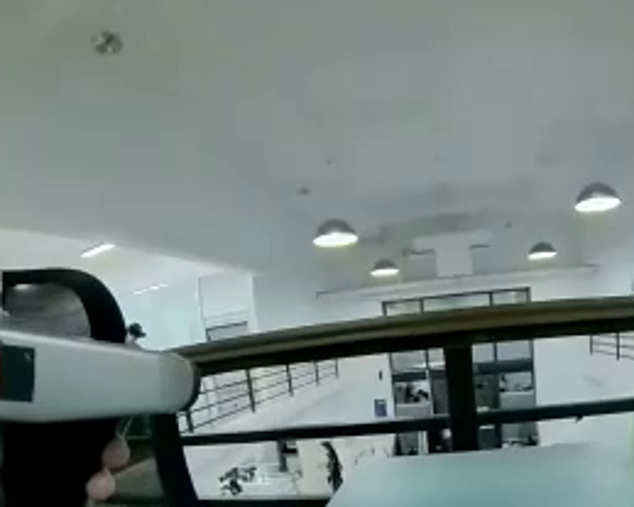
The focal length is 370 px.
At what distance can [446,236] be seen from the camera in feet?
19.60

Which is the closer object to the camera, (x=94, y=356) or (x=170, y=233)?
(x=94, y=356)

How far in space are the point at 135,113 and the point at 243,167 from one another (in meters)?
1.39

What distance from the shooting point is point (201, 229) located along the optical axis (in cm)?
490.2

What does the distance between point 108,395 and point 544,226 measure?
22.449ft

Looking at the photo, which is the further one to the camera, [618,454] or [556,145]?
[556,145]

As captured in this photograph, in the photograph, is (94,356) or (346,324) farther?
(346,324)

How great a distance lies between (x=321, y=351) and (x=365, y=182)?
4540mm

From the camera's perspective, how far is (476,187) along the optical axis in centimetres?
510.1

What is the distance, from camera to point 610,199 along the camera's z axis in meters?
3.17

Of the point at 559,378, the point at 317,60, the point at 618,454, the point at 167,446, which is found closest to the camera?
the point at 618,454

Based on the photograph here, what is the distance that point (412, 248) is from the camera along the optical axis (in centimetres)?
633.2

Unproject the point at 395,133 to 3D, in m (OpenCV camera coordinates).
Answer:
(0.813, -1.365, 4.257)

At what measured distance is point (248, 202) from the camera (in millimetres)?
5448

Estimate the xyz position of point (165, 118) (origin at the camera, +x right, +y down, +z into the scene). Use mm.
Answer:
(-1487, -1340, 3854)

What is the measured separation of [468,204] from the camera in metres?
5.51

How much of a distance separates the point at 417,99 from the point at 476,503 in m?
3.97

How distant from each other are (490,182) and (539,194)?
929 millimetres

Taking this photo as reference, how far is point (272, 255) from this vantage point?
6.10 meters

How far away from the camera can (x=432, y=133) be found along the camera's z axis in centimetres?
420.0

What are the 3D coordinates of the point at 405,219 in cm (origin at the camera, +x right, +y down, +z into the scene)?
(136.7, -58.2, 600.2)

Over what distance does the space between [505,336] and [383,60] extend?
130.32 inches

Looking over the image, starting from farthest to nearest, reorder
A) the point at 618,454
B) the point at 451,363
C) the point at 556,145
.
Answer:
1. the point at 556,145
2. the point at 451,363
3. the point at 618,454
